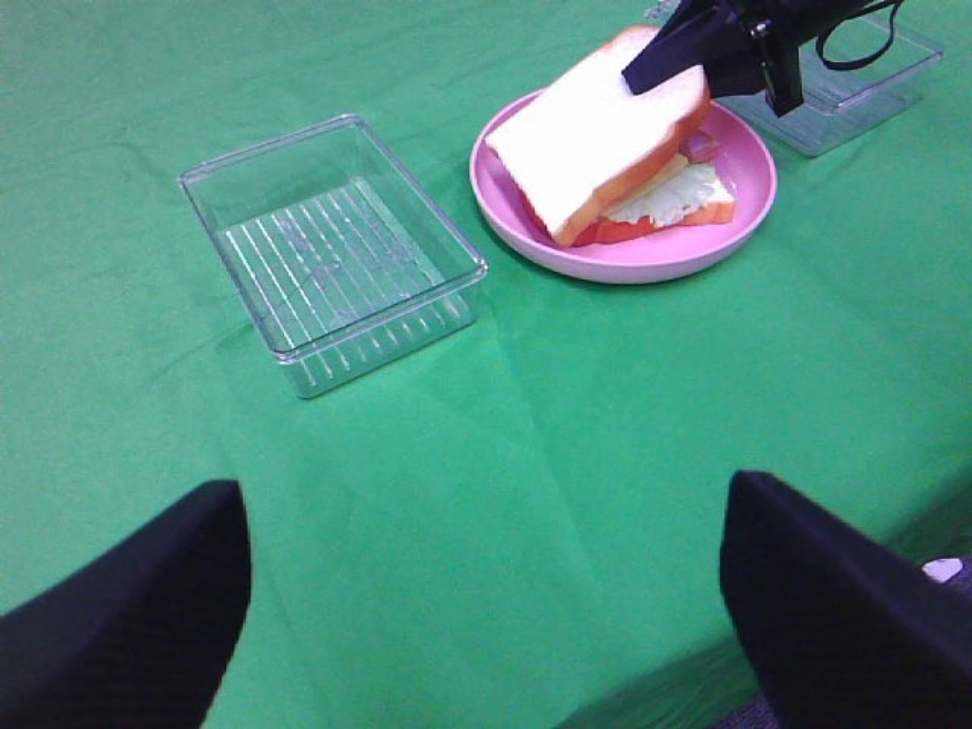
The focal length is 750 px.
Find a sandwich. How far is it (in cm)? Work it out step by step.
Pixel: (609, 166)
Edges: (505, 165), (704, 118)
Apparent span = sqrt((704 - 505)^2 + (165 - 118)^2) = 204 px
Real span ≈ 13.1 cm
Distance from the camera = focal length * real span / apparent span = 750 * 13.1 / 204 = 48.2 cm
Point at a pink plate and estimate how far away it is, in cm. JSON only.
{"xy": [676, 251], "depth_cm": 50.3}
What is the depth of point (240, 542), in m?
0.116
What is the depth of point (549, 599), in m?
0.361
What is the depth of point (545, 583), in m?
0.365
